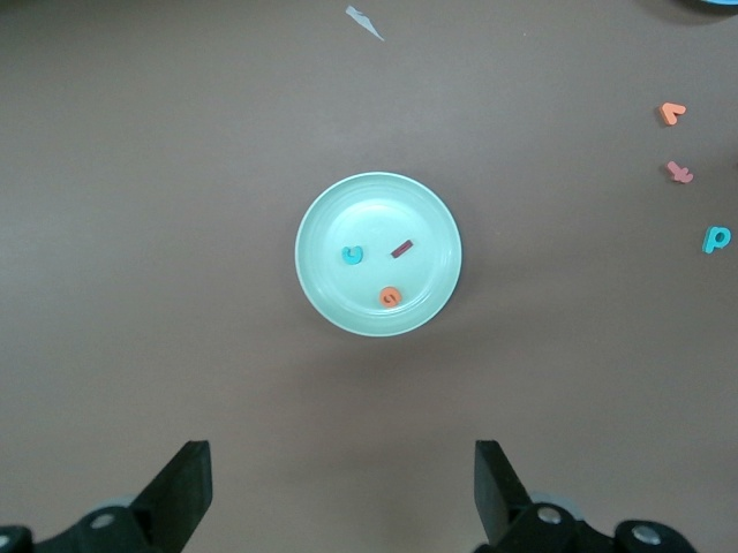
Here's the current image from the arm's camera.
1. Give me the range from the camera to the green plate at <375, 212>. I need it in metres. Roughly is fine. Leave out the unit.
0.54
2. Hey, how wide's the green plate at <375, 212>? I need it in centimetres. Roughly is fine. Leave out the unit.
20
